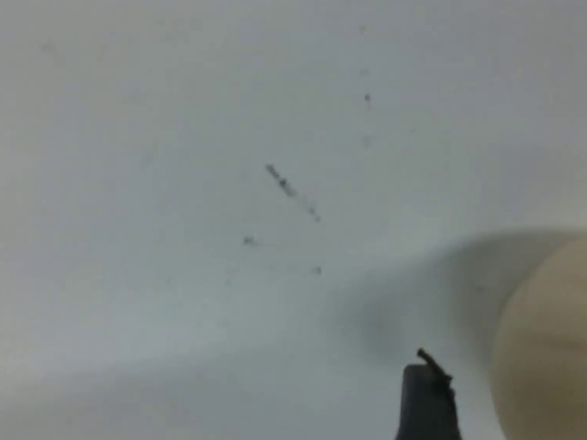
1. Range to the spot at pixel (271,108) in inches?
~5.3in
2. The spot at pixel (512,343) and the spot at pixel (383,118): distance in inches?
~1.9in
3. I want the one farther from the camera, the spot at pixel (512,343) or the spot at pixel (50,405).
the spot at pixel (50,405)
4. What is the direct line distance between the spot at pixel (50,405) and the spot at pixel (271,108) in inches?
~3.0in
